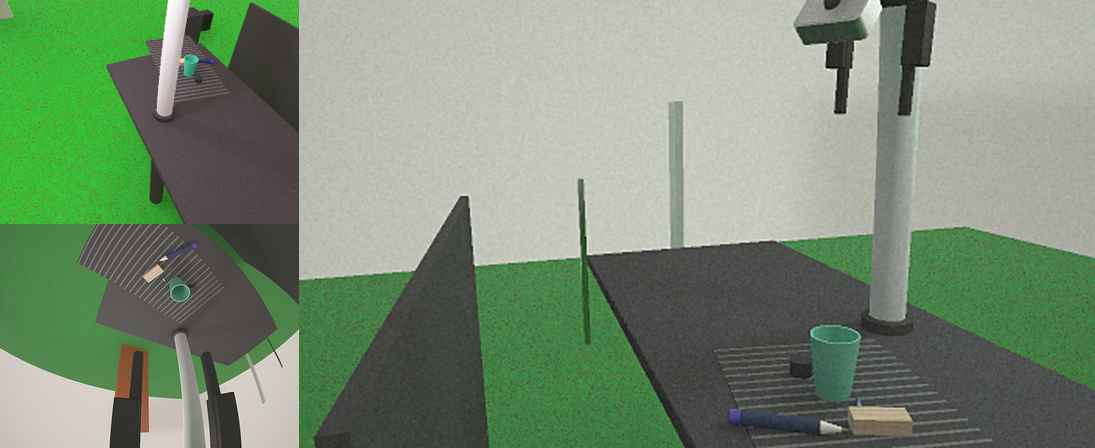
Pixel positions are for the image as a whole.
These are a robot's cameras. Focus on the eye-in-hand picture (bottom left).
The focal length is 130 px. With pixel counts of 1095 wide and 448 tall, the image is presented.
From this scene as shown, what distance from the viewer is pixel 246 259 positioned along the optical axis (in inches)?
35.23

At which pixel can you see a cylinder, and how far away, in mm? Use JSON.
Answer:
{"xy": [192, 289], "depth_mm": 443}

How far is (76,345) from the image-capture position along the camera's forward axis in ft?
7.19

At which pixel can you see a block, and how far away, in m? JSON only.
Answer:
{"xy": [153, 273], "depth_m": 0.402}

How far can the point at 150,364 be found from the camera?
274.3cm

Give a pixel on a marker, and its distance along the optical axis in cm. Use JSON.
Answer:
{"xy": [179, 251], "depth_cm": 34.2}

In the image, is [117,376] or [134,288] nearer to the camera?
[134,288]

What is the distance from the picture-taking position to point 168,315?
57.2 cm

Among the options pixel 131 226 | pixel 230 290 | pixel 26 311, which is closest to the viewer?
pixel 131 226

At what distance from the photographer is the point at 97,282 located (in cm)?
130.8

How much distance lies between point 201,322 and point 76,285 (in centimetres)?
146.3

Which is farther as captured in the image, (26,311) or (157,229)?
(26,311)

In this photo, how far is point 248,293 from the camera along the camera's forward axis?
1.502ft

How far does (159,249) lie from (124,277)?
0.533 feet

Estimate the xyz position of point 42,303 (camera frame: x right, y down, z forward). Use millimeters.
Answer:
(-1636, -493, 1425)

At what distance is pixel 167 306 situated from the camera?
532mm

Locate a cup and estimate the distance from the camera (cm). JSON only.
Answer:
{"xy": [179, 290], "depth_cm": 44.4}

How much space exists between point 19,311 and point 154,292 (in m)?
2.64

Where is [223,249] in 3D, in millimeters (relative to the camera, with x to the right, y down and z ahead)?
(806, -932, 994)

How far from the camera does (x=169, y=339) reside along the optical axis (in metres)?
0.70

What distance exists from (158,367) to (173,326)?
2366 millimetres
